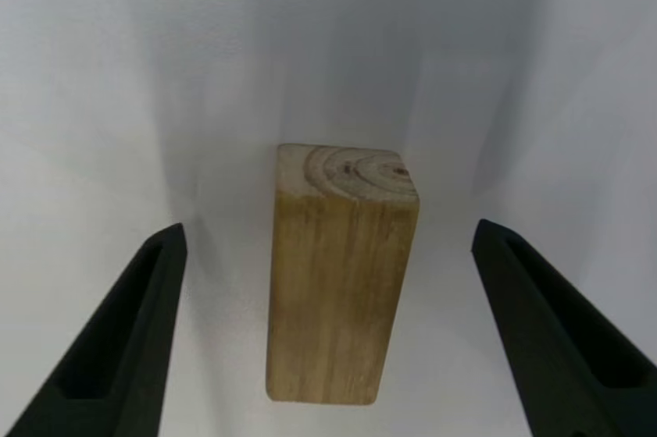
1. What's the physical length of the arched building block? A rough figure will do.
0.06 m
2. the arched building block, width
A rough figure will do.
0.03 m
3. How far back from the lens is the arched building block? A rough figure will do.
0.10 m
